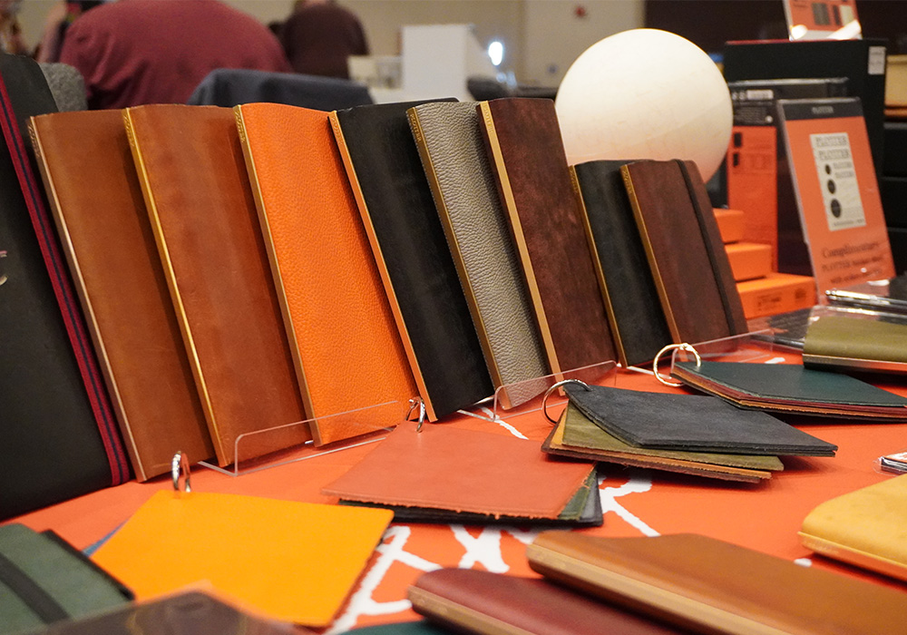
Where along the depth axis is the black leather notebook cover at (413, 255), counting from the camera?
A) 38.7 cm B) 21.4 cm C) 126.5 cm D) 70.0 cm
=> D
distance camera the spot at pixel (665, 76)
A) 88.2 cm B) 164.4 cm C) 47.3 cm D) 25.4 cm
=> A
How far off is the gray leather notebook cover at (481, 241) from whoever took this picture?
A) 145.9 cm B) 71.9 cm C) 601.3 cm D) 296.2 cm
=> B
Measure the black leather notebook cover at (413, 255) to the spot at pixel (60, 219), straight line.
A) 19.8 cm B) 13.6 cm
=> A
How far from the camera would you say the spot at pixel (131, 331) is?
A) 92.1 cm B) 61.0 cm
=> B
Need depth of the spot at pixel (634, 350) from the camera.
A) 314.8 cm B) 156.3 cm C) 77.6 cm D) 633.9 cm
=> C
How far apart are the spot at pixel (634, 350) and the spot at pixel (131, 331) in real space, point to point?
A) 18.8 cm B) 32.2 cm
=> B
